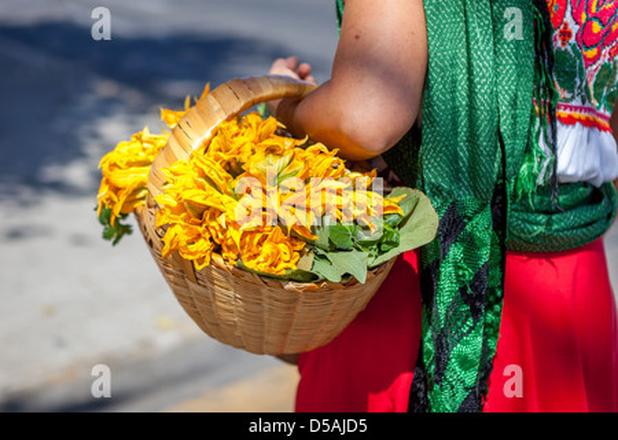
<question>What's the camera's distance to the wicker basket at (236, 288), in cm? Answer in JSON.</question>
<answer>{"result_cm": 119.2}</answer>
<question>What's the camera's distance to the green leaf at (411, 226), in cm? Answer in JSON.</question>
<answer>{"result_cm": 120.5}</answer>
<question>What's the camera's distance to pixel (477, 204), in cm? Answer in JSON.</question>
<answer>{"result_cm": 124.6}</answer>
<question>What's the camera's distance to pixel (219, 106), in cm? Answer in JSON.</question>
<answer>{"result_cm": 122.7}</answer>
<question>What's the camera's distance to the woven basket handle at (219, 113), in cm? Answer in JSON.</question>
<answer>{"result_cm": 122.4}</answer>
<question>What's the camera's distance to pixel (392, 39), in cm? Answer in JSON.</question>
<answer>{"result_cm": 114.5}</answer>
